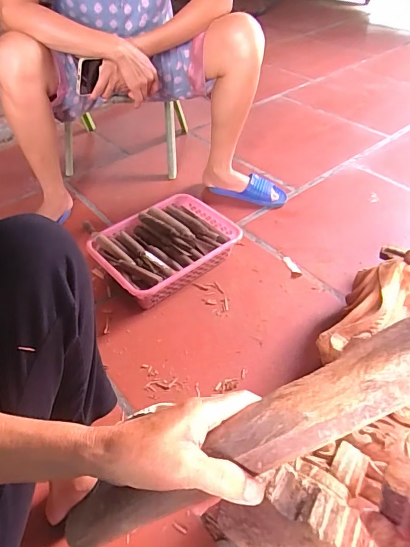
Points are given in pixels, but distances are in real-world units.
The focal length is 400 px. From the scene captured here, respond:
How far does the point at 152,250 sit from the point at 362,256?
0.50 metres

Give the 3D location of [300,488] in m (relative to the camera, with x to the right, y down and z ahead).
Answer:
(0.100, 0.228, 0.459)

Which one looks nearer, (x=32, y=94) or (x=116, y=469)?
(x=116, y=469)

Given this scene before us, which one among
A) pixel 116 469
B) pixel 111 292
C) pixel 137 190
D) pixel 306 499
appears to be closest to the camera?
pixel 116 469

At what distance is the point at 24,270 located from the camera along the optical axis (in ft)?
1.24

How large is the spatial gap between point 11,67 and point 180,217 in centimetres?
50.3

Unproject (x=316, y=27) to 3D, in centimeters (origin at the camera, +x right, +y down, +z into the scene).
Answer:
(65.5, -145.9, 235.9)

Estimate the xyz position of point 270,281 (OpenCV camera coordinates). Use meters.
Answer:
(0.149, 0.016, 0.960)

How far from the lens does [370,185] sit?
48.86 inches

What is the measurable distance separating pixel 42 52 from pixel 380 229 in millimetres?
909

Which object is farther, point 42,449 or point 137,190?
point 137,190

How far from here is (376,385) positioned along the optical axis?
298mm

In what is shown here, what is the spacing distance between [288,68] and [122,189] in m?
1.23

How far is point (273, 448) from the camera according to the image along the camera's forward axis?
30.5cm

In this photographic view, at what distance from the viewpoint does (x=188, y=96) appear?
999 mm

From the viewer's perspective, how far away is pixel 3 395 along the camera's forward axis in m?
0.37

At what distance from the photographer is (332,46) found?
2.12m

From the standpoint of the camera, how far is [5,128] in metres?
1.34

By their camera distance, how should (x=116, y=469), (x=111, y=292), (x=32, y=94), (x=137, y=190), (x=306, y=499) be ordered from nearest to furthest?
(x=116, y=469), (x=306, y=499), (x=32, y=94), (x=111, y=292), (x=137, y=190)

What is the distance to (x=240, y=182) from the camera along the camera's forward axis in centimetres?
114.7

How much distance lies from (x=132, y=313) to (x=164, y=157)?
2.172ft

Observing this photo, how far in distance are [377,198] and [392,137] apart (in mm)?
411

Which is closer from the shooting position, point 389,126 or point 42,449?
point 42,449
